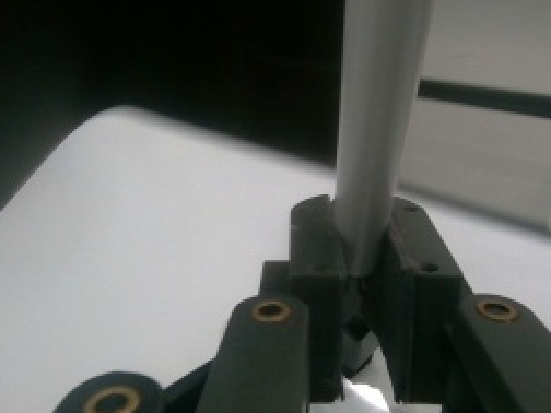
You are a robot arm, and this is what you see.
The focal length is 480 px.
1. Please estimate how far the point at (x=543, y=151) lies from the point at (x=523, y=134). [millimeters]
Approximately 77 millimeters.
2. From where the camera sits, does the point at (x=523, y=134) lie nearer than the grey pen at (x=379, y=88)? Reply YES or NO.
NO.
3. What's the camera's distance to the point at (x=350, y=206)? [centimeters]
Approximately 8.7 centimeters.
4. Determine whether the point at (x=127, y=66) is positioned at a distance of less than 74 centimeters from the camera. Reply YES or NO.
NO.
